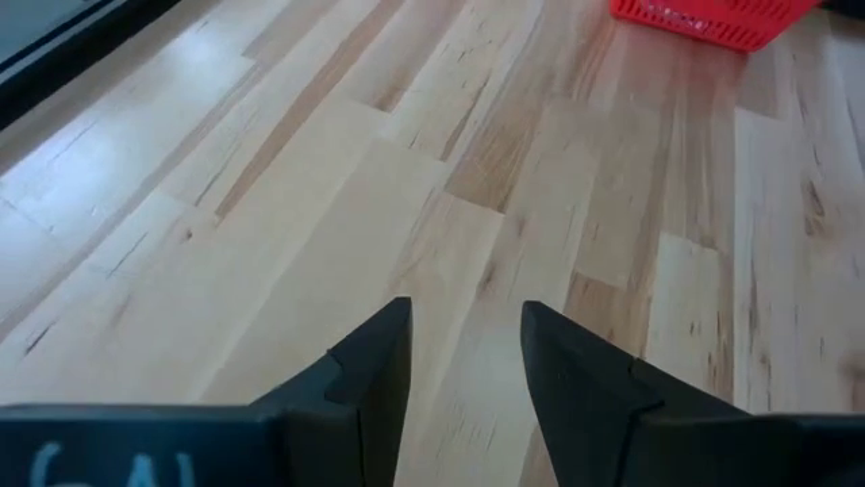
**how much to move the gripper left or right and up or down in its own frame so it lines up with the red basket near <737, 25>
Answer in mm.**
right 233, then up 105

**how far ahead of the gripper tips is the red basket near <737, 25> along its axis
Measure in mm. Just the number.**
295

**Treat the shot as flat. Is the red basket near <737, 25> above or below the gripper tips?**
above

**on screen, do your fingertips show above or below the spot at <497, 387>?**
above

